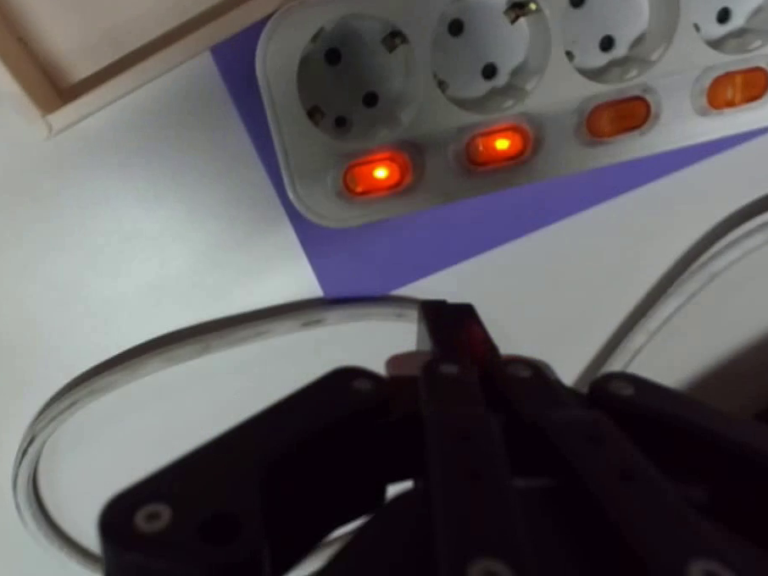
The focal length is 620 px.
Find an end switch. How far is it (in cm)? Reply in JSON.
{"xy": [377, 174], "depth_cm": 20.5}
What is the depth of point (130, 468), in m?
0.281
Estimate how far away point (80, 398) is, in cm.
25.8
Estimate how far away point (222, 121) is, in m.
0.232
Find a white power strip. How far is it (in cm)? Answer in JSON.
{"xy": [424, 114], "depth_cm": 20.0}
